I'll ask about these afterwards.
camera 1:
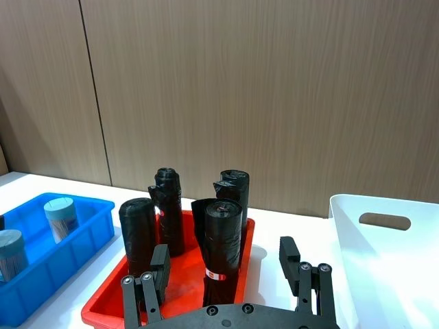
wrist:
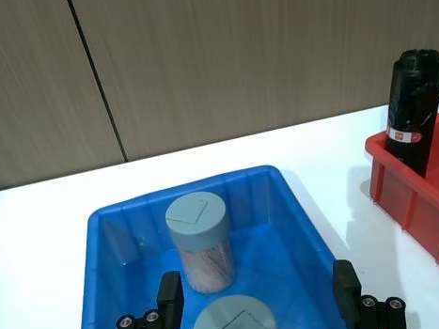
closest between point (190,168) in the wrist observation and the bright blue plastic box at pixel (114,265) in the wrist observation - The bright blue plastic box at pixel (114,265) in the wrist observation.
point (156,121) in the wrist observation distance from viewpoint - 507 millimetres.
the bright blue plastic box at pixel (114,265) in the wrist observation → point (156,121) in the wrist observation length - 230 millimetres.
